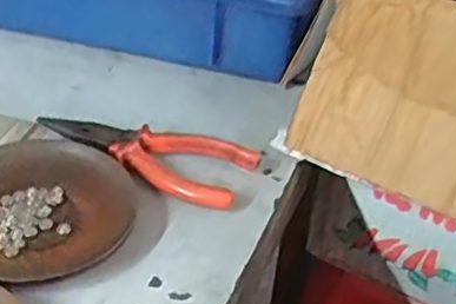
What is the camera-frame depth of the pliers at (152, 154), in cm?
46.5
